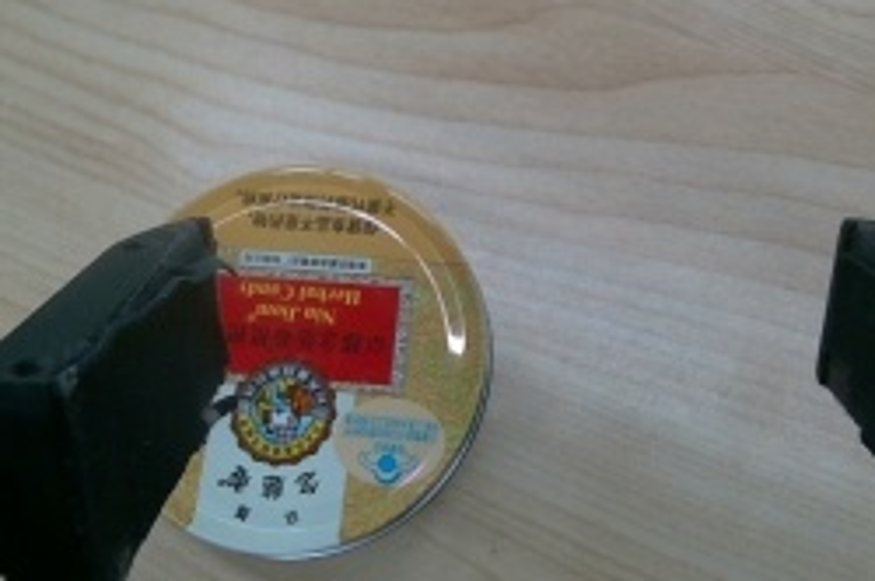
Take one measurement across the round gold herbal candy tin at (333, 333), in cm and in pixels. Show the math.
Actual size ≈ 6.7 cm
Edge pixels: (323, 553), (341, 172)
Size in the image = √((341 - 323)² + (553 - 172)²) = 381 px
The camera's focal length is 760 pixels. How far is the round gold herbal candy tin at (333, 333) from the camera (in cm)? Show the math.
Depth = focal length × actual size / size in the image = 760 × 6.7 / 381 = 13.4 cm
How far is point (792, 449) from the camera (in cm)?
14.8
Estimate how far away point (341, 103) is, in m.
0.178
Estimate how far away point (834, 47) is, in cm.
18.1
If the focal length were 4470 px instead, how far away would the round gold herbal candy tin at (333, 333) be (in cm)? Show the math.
Depth = focal length × actual size / size in the image = 4470 × 6.7 / 381 = 78.6 cm
